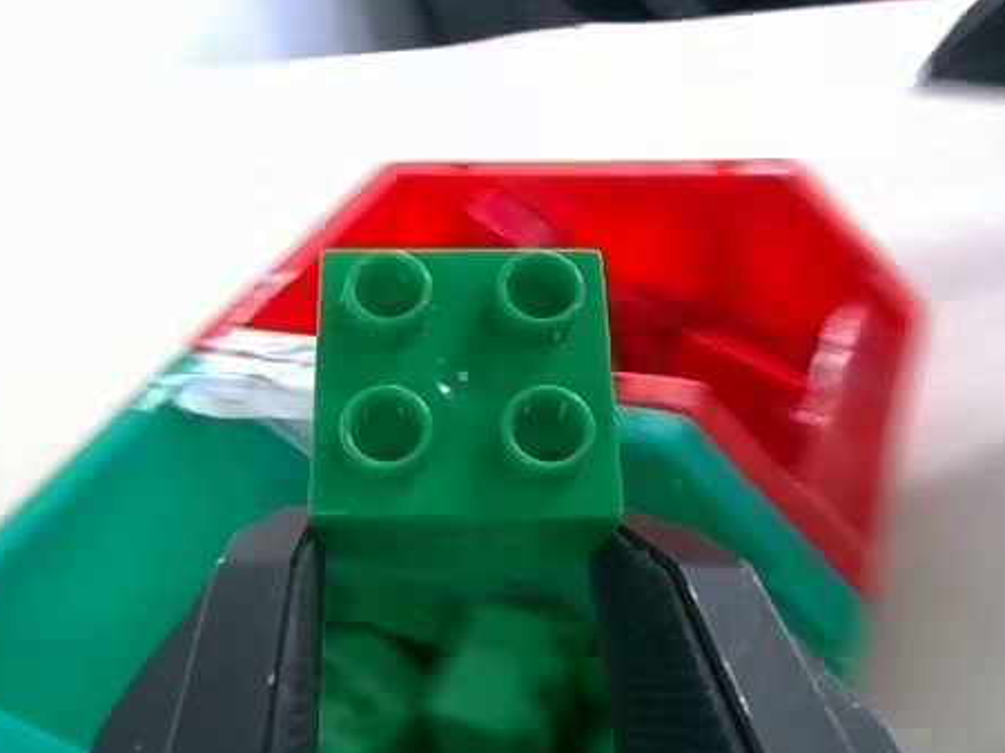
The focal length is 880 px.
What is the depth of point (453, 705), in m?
0.190
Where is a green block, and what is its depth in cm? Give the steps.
Position in the image: (464, 411)
Edges: (465, 250), (465, 573)
Apparent span = 573 − 250 = 323 px
Physical span ≈ 3.5 cm
Distance from the camera = focal length × physical span ÷ apparent span = 880 × 3.5 ÷ 323 = 9.5 cm
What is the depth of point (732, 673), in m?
0.063
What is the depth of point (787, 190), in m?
0.247
